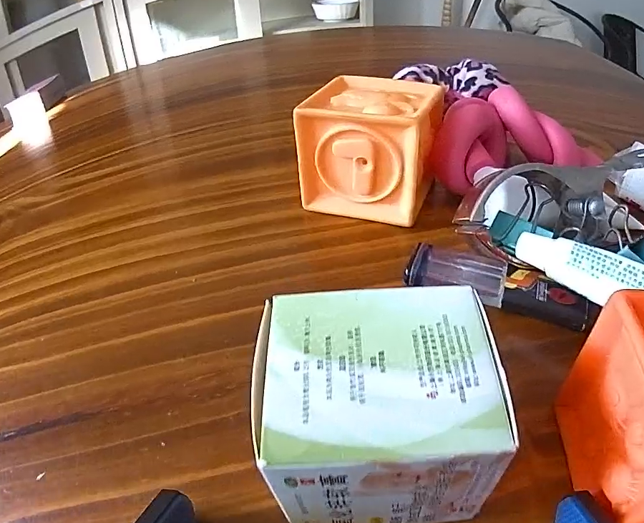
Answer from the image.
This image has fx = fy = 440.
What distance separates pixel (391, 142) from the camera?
Approximately 176 millimetres.
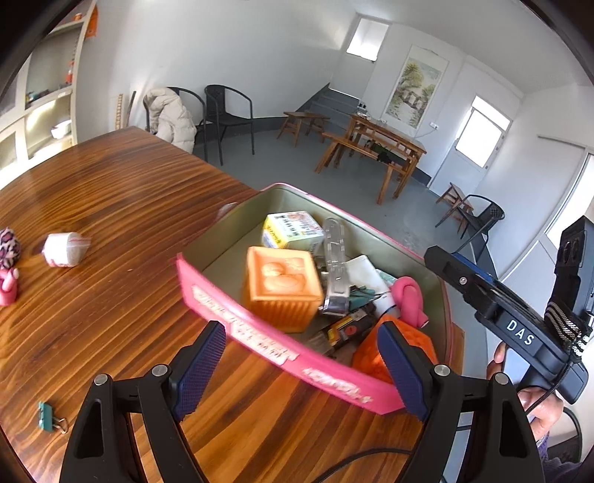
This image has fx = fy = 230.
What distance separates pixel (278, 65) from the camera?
Approximately 2168 millimetres.
